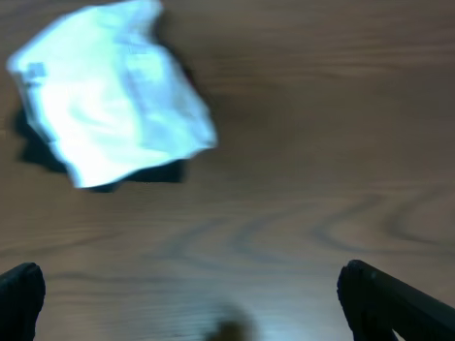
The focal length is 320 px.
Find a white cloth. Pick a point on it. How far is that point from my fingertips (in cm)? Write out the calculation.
Where the fingertips would meet: at (189, 278), depth: about 9.5 cm
White cloth: at (117, 113), depth: about 35.6 cm
Forward = object depth - fingertip depth = 35.6 - 9.5 = 26.1 cm
Right of the fingertips: about -8.3 cm
Down from the fingertips: about -9.4 cm
Straight-line distance = sqrt(forward^2 + right^2 + down^2) = sqrt(26.1^2 + (-8.3)^2 + (-9.4)^2) = 29.0 cm
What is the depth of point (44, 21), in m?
0.557
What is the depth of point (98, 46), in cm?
35.6
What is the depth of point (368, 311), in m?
0.082
